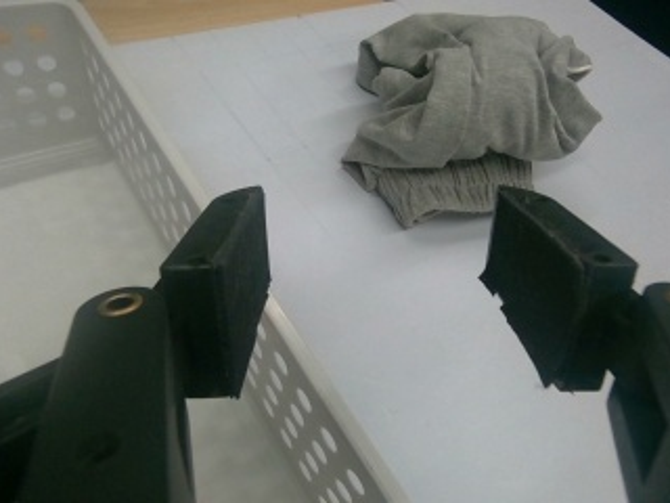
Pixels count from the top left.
Query: Report the depth value at the basket seen at (147, 158).
Result: Approx. 20.8 cm.
Query: distance camera the garment seen at (467, 103)
Result: Approx. 24.4 cm.
Query: Depth reading at pixel (520, 267)?
Result: Approx. 9.5 cm.
Query: Tell me the distance between the basket seen at (147, 158) and the garment seen at (467, 103).
Result: Approx. 16.5 cm.
Query: So how far away from us is pixel (116, 145) in this picture?
Result: Approx. 25.7 cm.
Query: I'd like to know the distance between pixel (415, 439) and pixel (315, 177).
Result: Approx. 17.4 cm.
Query: What's the depth to pixel (199, 281)?
Result: Approx. 7.7 cm.
